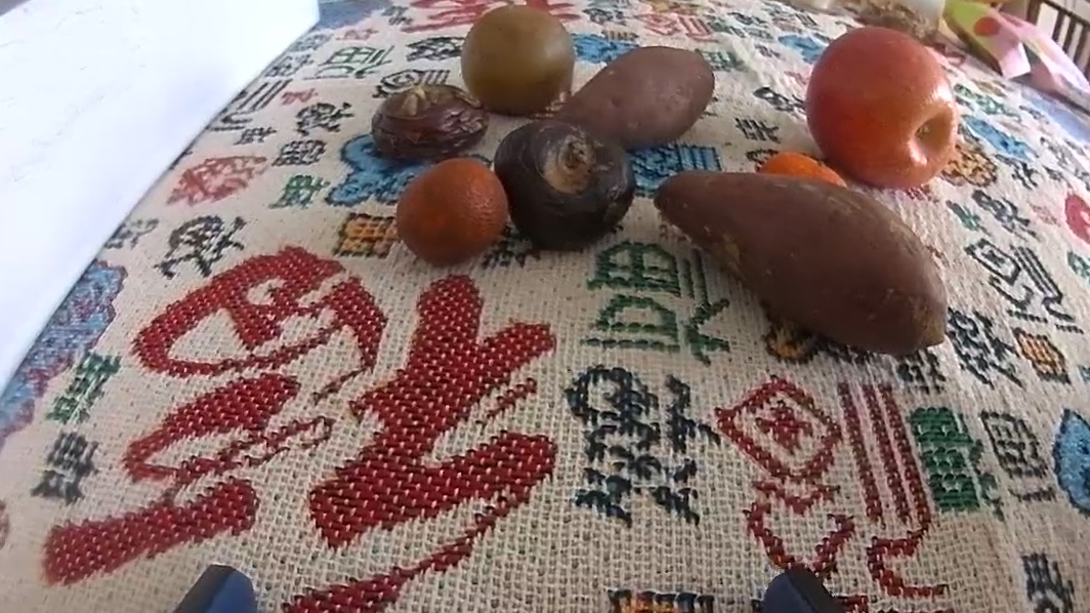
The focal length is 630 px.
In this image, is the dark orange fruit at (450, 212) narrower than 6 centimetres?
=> Yes
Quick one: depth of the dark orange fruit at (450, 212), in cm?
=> Roughly 16.3 centimetres
